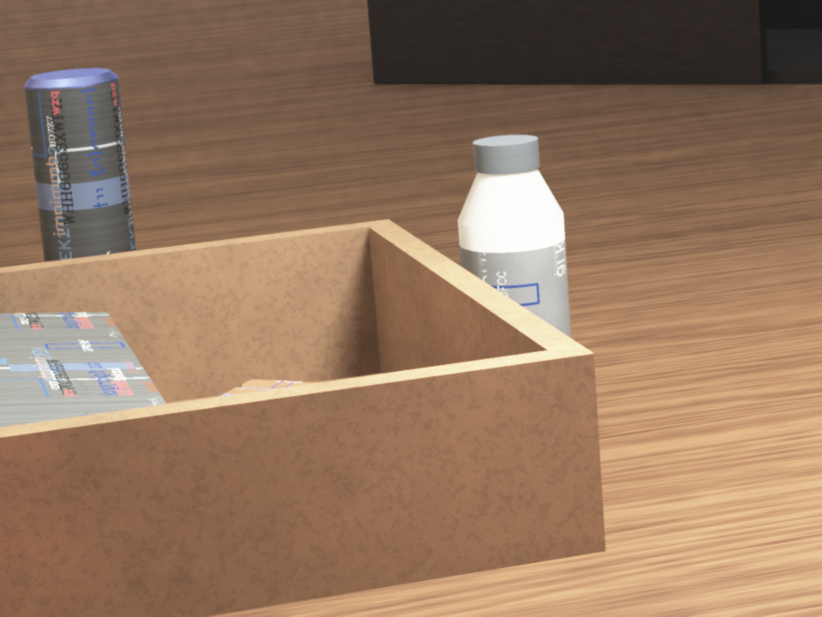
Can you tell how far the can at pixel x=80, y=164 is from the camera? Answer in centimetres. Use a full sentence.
The camera depth at the can at pixel x=80, y=164 is 127.5 cm.
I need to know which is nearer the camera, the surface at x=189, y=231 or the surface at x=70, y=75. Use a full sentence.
Of the surface at x=70, y=75 and the surface at x=189, y=231, the one nearer the lens is the surface at x=70, y=75.
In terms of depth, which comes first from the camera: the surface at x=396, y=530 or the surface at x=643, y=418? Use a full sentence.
For the surface at x=396, y=530 versus the surface at x=643, y=418, closer to the camera is the surface at x=396, y=530.
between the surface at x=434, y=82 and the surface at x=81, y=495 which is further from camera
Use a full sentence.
Of the surface at x=434, y=82 and the surface at x=81, y=495, the camera is farther from the surface at x=434, y=82.
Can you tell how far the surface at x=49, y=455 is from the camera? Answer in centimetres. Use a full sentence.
The surface at x=49, y=455 is at a depth of 77.4 cm.
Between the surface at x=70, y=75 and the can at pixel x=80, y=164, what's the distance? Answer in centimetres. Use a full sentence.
The actual distance between the surface at x=70, y=75 and the can at pixel x=80, y=164 is close to 5.1 cm.
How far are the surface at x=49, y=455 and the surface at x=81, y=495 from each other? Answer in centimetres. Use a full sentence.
A string stretched from the surface at x=49, y=455 to the surface at x=81, y=495 would measure 1.8 cm.
